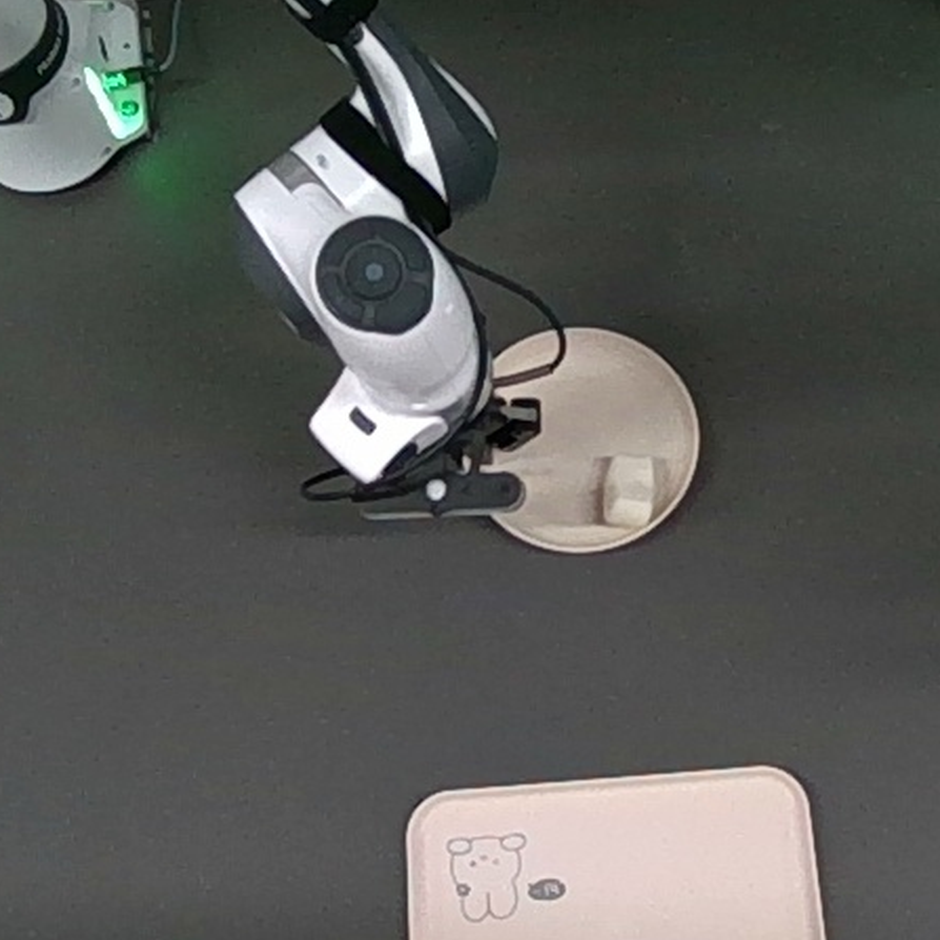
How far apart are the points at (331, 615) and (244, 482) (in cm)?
14.5
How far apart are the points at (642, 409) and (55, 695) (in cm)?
53.2
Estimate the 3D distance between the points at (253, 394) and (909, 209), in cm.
60.3
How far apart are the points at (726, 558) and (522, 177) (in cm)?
40.6
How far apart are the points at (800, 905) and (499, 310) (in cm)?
56.3
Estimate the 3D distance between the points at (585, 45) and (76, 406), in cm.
57.5
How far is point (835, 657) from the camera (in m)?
1.083
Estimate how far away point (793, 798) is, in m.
1.038
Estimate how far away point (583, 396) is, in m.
1.157
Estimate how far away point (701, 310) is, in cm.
119.6
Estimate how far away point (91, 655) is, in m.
1.110
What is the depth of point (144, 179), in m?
1.270
